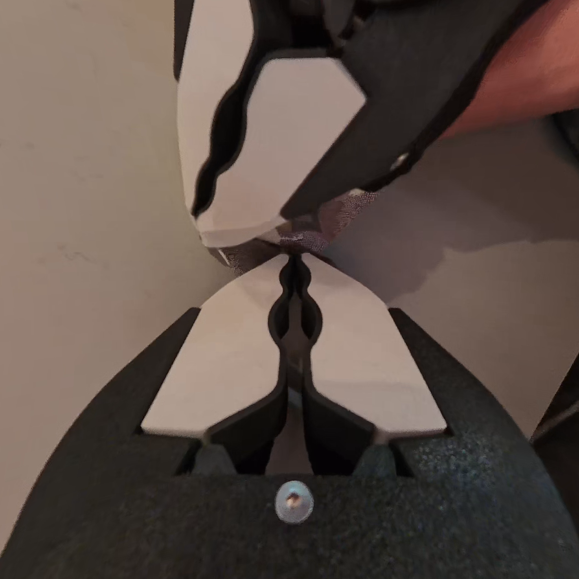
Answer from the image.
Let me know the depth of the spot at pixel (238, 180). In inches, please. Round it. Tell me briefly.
The estimated depth of the spot at pixel (238, 180) from the camera is 4 inches.
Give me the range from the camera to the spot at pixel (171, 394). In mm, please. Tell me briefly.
Along the camera's viewing axis, the spot at pixel (171, 394) is 71 millimetres out.
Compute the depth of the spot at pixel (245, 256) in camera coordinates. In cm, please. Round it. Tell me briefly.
The camera sees the spot at pixel (245, 256) at a depth of 14 centimetres.
